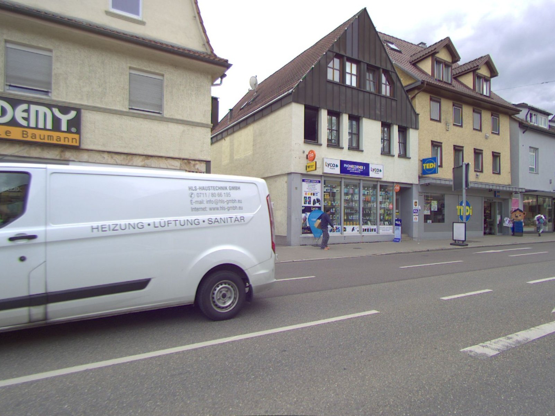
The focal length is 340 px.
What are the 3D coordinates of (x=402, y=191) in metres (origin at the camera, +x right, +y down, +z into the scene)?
(7.41, -0.92, 20.15)

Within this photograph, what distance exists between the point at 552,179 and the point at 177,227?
3522 cm

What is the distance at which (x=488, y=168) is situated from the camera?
2395cm

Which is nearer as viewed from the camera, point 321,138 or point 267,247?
point 267,247

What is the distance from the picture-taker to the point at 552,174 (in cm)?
2903

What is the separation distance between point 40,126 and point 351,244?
12234 mm

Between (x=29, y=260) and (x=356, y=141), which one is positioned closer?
(x=29, y=260)

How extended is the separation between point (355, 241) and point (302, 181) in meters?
4.01

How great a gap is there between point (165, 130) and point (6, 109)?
4.58m

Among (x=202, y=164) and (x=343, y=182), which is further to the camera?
(x=343, y=182)

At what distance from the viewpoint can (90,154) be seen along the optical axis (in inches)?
446

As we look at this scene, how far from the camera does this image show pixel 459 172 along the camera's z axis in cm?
1799

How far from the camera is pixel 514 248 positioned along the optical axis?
1458 centimetres

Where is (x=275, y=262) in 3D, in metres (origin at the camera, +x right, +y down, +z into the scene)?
(-0.02, 0.77, 5.01)

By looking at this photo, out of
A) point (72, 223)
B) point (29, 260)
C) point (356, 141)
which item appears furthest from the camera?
point (356, 141)

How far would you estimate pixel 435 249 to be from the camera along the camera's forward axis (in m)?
14.6

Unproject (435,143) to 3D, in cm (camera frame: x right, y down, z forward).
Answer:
(981, -383, 2110)

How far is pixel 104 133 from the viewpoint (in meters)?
11.6

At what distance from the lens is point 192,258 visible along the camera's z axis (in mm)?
4362

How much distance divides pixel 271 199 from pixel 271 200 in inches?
0.6

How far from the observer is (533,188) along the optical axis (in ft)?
82.2

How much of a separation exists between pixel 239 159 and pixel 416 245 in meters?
10.7

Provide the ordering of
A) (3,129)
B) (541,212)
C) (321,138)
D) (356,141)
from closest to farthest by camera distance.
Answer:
1. (3,129)
2. (321,138)
3. (356,141)
4. (541,212)
